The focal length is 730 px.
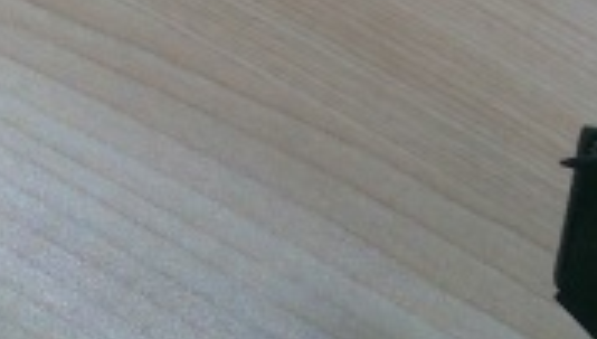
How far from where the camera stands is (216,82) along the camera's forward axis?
6.03 inches

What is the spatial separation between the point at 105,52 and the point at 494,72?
87 millimetres

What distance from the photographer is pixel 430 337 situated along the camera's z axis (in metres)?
0.140

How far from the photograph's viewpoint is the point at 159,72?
0.151 meters

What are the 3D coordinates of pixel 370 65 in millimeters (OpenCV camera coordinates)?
(15, -23, 164)

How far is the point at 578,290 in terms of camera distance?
3.83 inches

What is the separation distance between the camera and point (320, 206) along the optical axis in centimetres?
14.6

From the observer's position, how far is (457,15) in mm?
176

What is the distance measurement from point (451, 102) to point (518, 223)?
2.9 centimetres

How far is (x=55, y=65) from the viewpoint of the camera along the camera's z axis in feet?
0.478

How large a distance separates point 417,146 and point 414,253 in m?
0.024

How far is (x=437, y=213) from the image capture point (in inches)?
5.96

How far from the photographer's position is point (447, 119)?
0.162 metres

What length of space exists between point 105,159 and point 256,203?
1.21 inches

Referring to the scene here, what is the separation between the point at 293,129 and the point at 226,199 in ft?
0.071

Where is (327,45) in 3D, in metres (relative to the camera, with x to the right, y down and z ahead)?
(0.006, -0.028, 0.164)

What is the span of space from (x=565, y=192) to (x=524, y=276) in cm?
2.2

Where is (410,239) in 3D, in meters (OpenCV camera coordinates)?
(0.021, 0.013, 0.148)
